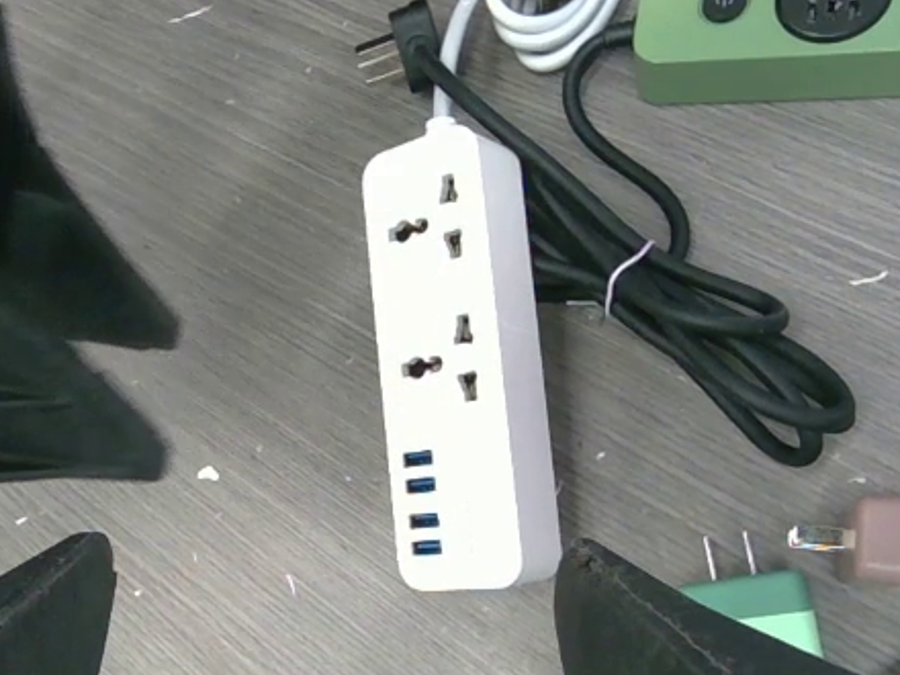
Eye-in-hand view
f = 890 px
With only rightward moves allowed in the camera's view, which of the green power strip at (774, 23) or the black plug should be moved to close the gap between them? the black plug
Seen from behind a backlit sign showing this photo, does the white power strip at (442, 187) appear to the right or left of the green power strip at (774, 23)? right
